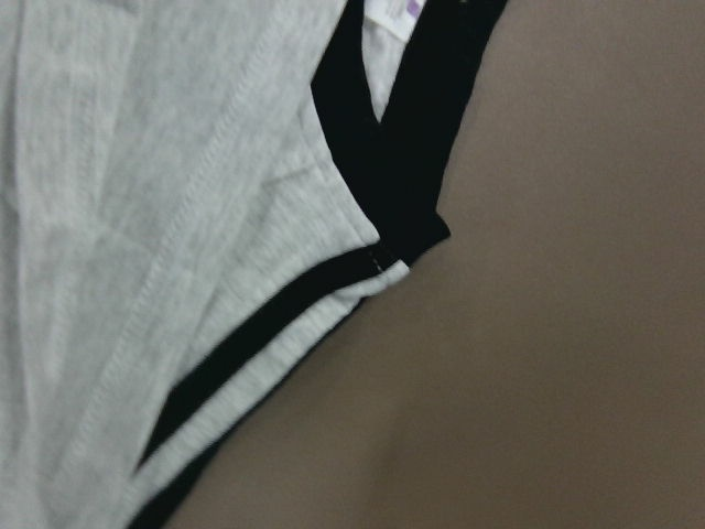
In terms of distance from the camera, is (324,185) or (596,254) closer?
(324,185)

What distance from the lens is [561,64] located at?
0.205 meters

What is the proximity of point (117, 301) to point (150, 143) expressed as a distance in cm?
5.1

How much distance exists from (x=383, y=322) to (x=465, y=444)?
0.192 ft

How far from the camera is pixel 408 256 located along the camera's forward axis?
18.4 centimetres

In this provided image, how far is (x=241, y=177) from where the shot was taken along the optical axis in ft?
0.558

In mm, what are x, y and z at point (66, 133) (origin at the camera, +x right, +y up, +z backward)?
(-88, 40, -156)

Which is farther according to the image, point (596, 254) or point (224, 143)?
point (596, 254)

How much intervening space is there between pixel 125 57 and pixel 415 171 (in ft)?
0.338

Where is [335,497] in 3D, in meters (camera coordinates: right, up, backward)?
(-0.007, -0.085, -0.184)

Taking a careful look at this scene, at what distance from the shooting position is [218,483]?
17.4 centimetres

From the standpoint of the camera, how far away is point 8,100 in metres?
0.153

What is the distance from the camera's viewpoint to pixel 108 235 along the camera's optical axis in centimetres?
16.0

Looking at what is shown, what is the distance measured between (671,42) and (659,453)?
17.8 cm

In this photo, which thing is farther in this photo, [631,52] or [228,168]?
[631,52]

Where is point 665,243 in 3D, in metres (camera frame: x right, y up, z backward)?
(0.135, 0.009, -0.221)

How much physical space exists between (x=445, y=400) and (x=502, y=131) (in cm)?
10.6

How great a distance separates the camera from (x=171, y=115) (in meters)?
0.164

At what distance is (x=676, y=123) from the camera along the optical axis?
22.0 cm

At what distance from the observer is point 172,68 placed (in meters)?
0.164

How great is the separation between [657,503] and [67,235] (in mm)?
257

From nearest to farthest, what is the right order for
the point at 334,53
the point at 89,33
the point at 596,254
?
1. the point at 89,33
2. the point at 334,53
3. the point at 596,254

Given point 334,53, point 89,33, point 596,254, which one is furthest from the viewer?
point 596,254
